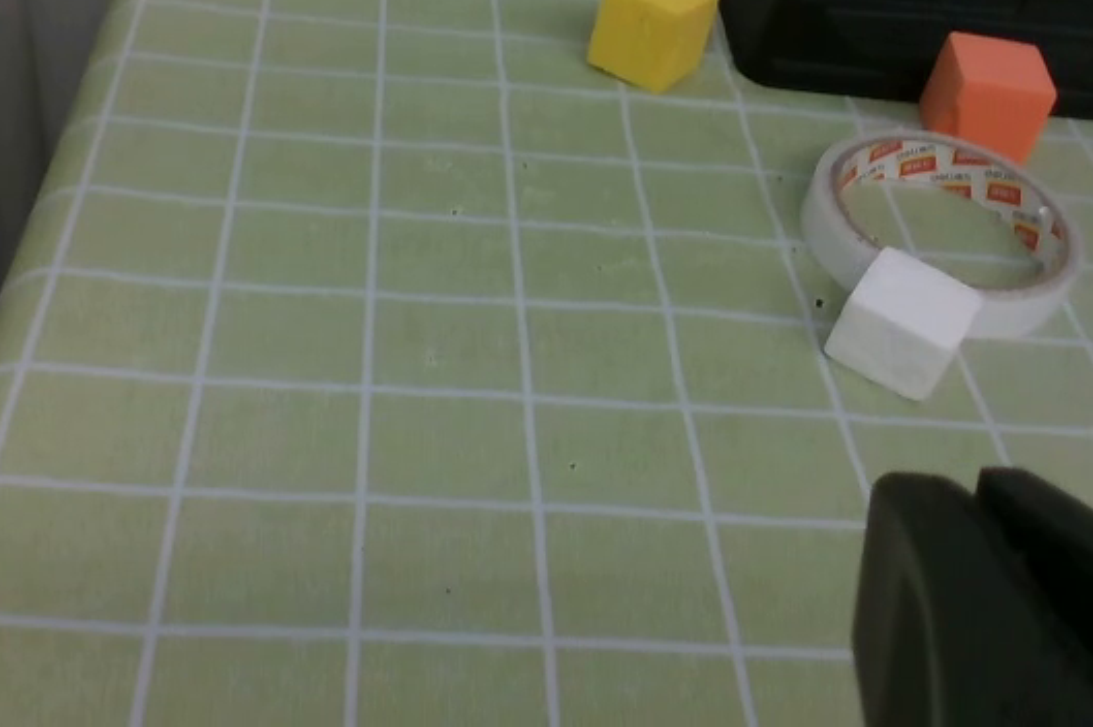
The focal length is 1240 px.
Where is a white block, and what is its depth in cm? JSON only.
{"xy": [906, 319], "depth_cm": 38.1}
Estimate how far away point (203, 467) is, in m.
0.337
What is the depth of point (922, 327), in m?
0.379
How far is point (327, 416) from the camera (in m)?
0.357
